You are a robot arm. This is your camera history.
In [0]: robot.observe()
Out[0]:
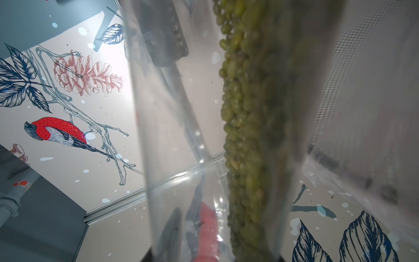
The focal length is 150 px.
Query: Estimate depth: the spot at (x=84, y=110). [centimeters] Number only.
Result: 45.4
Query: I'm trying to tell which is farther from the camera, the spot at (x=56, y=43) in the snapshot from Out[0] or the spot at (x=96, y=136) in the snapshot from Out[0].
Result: spot at (x=96, y=136) in the snapshot from Out[0]
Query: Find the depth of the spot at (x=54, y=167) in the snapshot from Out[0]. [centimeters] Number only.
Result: 51.4
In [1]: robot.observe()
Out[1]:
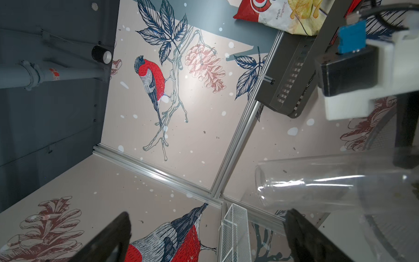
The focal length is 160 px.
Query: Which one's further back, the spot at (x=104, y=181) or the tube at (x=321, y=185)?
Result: spot at (x=104, y=181)
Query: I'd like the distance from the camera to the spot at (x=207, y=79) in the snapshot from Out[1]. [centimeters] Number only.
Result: 54.6
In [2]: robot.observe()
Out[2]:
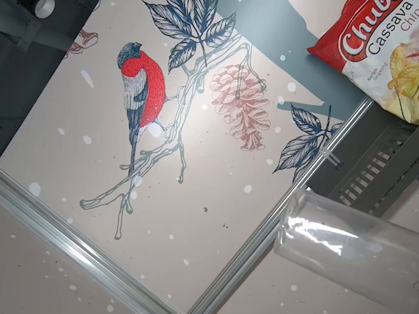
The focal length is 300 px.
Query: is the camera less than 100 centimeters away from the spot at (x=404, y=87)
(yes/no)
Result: yes
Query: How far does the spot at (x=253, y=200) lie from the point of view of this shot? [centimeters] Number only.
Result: 61.9
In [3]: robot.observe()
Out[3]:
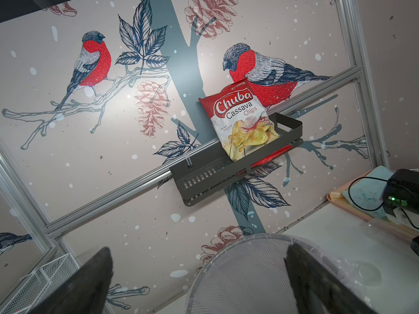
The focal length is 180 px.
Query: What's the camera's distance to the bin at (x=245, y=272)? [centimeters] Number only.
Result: 37.5
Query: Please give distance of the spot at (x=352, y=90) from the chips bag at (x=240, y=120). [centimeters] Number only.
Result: 54.3
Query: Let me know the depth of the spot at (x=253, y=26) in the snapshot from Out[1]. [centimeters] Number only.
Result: 48.2
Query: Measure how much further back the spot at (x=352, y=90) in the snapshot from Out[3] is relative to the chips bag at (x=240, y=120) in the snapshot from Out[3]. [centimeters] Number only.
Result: 20.4
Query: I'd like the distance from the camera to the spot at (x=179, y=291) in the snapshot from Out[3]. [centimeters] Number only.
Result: 67.3
